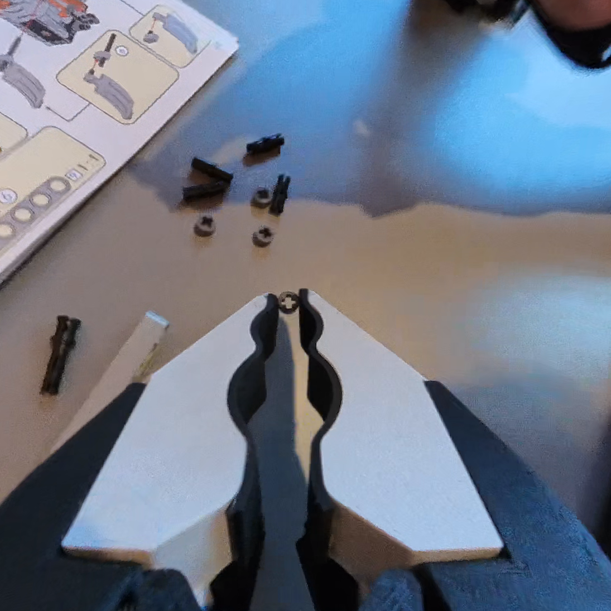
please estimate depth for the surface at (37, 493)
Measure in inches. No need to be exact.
3 inches
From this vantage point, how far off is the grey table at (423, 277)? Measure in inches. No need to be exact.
8 inches
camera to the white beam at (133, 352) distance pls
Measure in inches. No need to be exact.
6 inches
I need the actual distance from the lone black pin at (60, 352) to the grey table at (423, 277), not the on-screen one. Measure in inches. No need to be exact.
5 inches
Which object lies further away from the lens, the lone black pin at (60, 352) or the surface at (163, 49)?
the surface at (163, 49)
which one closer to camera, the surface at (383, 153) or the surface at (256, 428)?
the surface at (256, 428)
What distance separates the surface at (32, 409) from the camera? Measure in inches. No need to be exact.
5 inches
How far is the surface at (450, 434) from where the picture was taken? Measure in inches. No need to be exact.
3 inches
